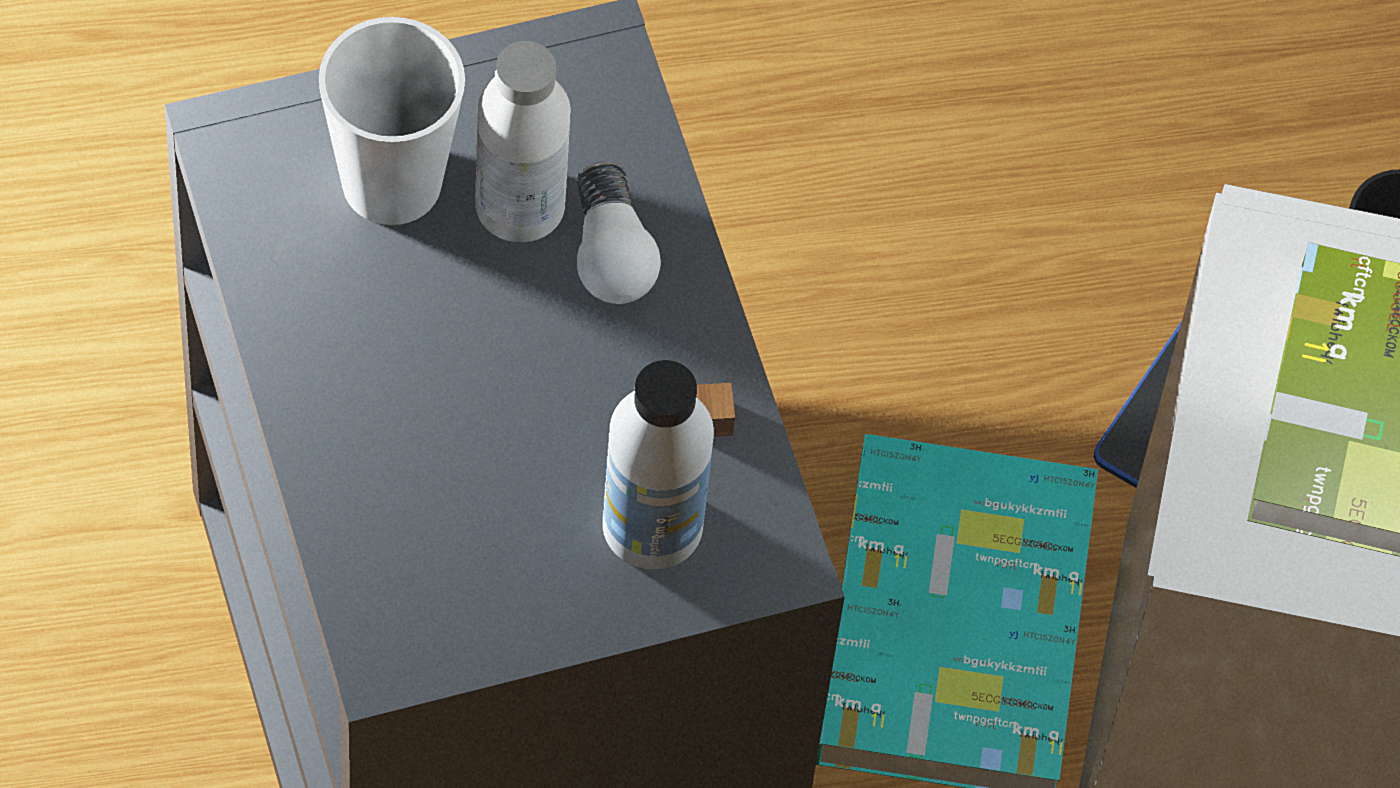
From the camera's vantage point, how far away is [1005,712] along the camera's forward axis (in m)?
3.105

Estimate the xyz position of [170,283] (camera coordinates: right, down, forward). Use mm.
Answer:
(-323, -67, 3247)

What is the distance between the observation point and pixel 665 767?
2797 millimetres

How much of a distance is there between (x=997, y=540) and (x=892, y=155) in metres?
0.289

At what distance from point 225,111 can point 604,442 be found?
0.905 ft

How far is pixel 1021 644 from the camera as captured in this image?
3.127 meters

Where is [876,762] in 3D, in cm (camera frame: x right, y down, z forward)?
(10.3, 21.5, 310.7)

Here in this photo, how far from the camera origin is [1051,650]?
3126 millimetres

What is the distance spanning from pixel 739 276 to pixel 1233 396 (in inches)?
21.25

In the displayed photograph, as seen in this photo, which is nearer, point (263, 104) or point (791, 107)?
point (263, 104)

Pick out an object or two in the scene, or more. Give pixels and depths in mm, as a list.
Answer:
- cup [391,115]: 2763 mm
- book [958,616]: 3133 mm

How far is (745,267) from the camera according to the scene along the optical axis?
327.2 cm

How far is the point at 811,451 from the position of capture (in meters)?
3.215

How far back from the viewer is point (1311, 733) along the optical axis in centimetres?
285.7

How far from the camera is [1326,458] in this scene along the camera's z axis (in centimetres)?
275.6

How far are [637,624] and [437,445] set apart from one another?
0.142m

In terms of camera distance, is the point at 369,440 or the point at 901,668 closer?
the point at 369,440
